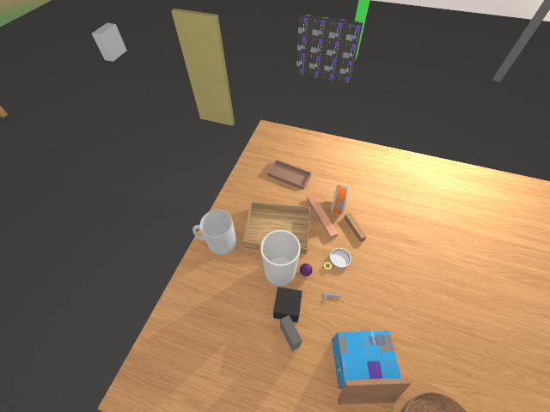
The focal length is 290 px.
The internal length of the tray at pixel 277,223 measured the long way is 16.9 centimetres.
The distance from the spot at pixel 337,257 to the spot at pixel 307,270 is 10.2 centimetres.
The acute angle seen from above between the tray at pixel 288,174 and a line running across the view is 27 deg.
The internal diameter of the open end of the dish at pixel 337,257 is 5.1 centimetres.
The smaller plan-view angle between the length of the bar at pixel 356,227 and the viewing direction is 22 deg.
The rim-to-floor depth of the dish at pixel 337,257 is 1.0 centimetres.
